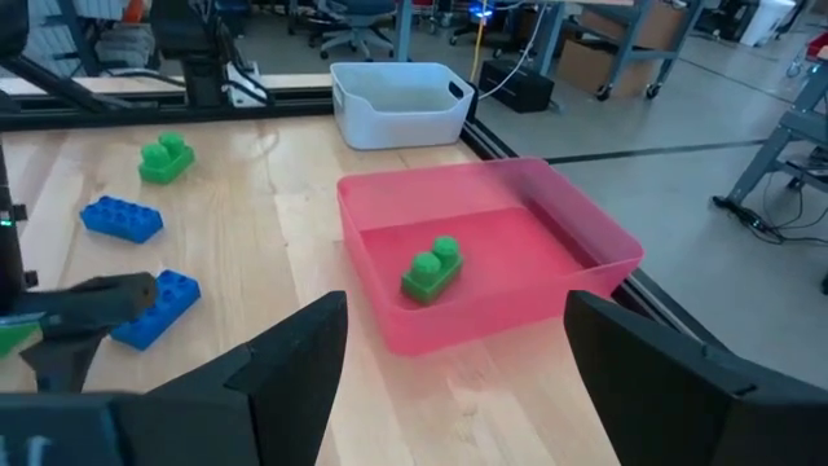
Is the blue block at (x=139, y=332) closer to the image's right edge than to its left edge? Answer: No
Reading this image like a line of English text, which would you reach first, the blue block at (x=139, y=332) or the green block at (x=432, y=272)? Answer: The blue block
